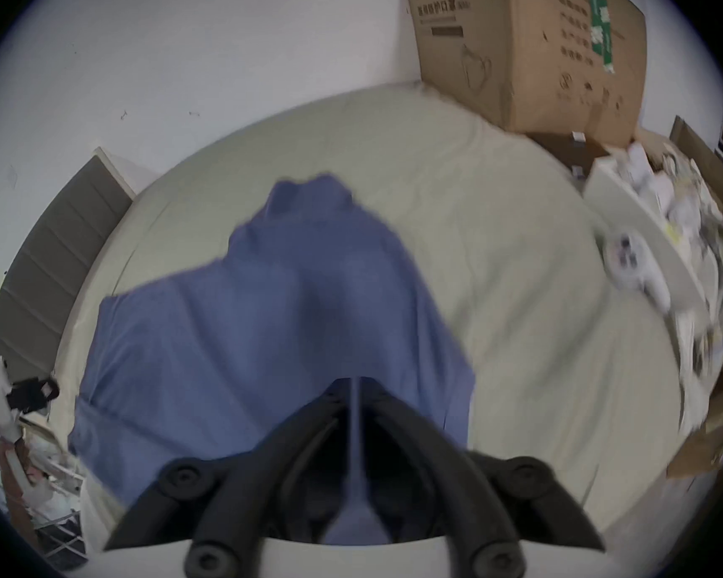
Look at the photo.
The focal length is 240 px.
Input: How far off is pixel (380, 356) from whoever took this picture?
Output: 19.7 cm
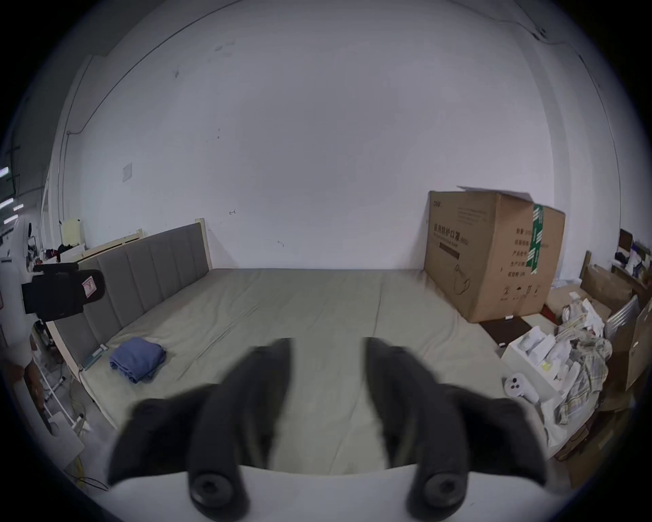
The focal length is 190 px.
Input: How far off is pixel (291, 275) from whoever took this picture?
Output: 110.8 cm
